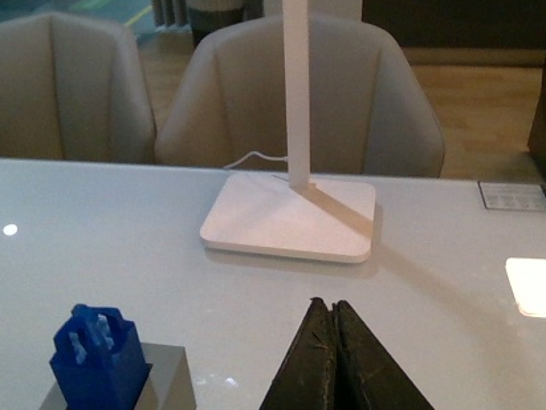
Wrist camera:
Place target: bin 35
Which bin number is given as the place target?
Bin 35
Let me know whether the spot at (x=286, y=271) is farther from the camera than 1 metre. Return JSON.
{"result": false}
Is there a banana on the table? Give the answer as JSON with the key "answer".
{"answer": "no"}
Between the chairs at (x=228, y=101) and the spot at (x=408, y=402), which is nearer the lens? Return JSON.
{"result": "spot at (x=408, y=402)"}
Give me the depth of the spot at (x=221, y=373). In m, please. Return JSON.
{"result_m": 0.505}
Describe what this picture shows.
A white table holds a white stand with an upright post and a blue object on a grey block, with light-coloured chairs behind the table and dark gripper fingers at the bottom edge.
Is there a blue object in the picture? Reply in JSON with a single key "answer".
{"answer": "yes"}
